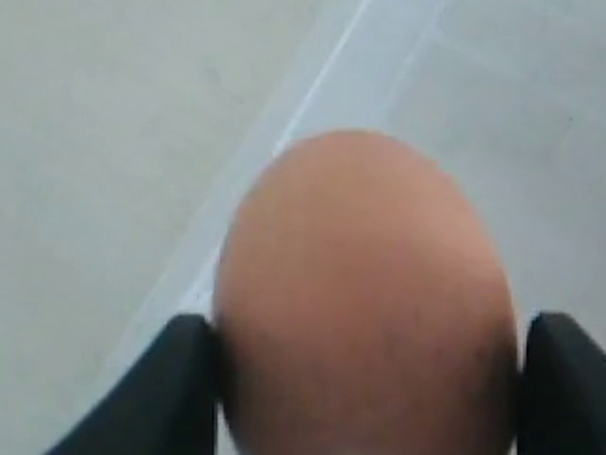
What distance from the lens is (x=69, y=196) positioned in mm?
299

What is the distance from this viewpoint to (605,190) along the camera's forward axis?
0.261 m

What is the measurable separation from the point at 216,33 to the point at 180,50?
0.013 m

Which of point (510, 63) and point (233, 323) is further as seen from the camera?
point (510, 63)

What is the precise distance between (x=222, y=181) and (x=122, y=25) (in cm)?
6.5

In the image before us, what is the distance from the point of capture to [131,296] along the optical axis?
288 millimetres

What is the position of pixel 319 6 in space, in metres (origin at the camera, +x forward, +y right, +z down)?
(0.292, 0.005, -0.070)

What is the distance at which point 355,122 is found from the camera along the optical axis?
0.279 meters

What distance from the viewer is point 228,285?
0.381ft

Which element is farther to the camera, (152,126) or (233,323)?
(152,126)

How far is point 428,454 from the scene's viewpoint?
0.281ft

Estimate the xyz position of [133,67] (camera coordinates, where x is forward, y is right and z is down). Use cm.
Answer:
(30.3, -5.5, -5.2)

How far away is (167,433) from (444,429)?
25 mm

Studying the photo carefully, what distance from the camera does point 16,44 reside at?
12.38 inches

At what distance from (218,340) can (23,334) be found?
0.629 ft

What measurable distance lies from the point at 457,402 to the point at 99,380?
194 millimetres

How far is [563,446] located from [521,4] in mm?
206

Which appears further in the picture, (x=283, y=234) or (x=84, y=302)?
(x=84, y=302)

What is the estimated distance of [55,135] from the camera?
30.4 centimetres

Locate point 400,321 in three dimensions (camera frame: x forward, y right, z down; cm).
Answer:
(10.4, 1.1, 1.0)

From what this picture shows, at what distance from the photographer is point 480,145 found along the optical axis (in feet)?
0.891
